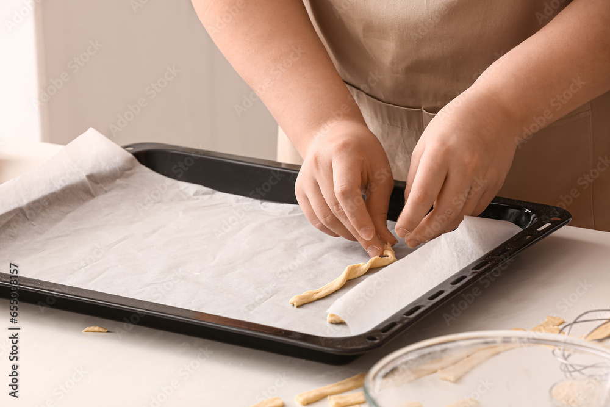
The camera depth at the dough scrap seen at (345, 276) is 96.9 cm.
